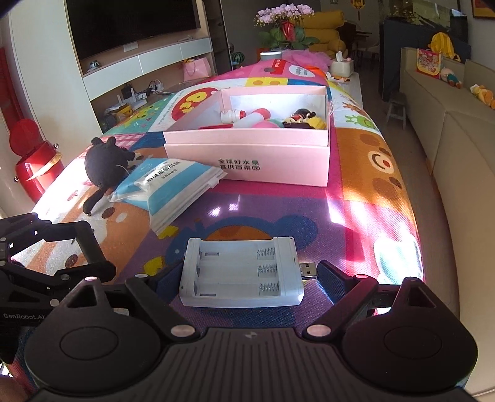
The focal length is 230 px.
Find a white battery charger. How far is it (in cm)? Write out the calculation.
Location: (241, 271)
Opposite edges: (182, 274), (300, 272)
Span in the image = √((300 − 182)² + (274 − 272)²) = 118 px
True span ≈ 6.4 cm
Depth = focal length × true span ÷ span in the image = 230 × 6.4 ÷ 118 = 12.5 cm
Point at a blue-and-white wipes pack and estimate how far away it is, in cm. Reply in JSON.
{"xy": [170, 185], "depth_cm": 22.3}
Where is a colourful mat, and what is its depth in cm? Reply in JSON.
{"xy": [355, 192], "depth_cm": 23.8}
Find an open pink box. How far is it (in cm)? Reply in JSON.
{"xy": [247, 155], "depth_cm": 24.9}
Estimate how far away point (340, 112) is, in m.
0.391
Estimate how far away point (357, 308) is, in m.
0.066
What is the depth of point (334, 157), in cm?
29.0
